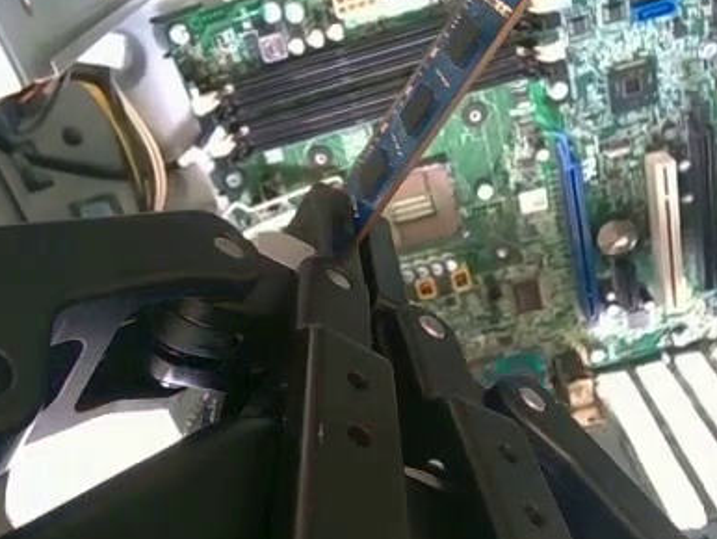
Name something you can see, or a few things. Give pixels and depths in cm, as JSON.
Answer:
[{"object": "ram", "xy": [439, 86], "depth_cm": 13.7}]

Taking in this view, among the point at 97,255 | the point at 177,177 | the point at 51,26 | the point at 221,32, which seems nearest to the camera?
the point at 97,255

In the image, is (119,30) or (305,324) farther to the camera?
(119,30)

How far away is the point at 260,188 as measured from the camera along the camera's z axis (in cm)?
35.3

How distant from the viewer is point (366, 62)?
1.055ft

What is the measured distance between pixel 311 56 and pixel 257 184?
6.9 cm

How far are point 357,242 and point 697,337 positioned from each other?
33.3 cm

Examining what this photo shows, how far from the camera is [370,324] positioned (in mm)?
122

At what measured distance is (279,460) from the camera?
3.16 inches

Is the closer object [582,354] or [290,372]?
[290,372]

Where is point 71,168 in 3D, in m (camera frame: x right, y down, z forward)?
(-0.142, -0.050, 0.355)

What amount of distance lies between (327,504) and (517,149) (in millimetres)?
303

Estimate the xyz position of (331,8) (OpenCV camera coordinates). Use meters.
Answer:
(-0.012, -0.112, 0.312)

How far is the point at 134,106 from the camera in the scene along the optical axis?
1.122 feet

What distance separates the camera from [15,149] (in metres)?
0.349

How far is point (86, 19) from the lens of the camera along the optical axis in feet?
0.770

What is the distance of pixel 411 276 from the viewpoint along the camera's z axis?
0.376m

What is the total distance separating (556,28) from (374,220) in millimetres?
204
